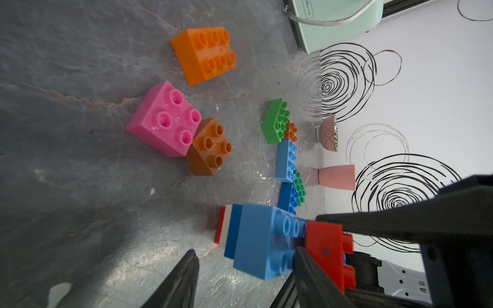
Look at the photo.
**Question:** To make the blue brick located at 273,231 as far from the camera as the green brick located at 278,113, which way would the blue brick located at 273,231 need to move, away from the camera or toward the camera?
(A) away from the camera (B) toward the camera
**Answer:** A

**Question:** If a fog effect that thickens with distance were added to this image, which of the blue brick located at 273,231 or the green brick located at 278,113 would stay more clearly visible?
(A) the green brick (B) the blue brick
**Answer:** B

